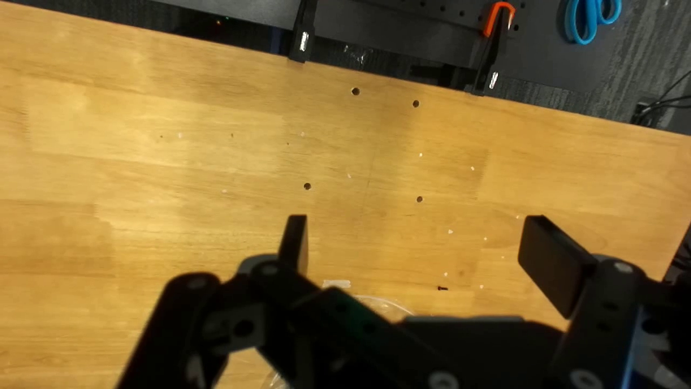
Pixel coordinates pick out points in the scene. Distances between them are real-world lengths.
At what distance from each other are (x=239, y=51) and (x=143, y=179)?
0.618 feet

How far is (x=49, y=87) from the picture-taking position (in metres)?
0.42

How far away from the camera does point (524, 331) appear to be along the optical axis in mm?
92

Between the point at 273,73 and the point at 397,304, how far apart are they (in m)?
0.38

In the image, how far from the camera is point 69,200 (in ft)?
1.51

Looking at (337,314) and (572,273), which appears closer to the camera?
(337,314)

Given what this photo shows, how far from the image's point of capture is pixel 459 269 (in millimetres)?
614

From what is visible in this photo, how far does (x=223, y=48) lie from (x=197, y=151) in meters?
0.12

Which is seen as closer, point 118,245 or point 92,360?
point 118,245

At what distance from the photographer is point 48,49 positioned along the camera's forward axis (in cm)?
40.9

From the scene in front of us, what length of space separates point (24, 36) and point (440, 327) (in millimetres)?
503

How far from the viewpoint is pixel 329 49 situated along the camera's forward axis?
505 mm

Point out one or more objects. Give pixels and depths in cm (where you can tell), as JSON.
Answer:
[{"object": "white tape strip", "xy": [336, 283]}, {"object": "tiny dark screw", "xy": [442, 288], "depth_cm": 61.8}, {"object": "bag", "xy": [385, 307]}]

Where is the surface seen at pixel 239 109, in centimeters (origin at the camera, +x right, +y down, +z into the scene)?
(-12.8, -10.2, 47.1)

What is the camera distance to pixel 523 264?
160mm

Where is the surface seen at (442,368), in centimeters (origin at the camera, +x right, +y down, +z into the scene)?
(1.7, 3.1, 7.1)

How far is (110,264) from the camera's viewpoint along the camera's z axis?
495 mm

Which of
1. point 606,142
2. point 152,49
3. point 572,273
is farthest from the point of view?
point 606,142
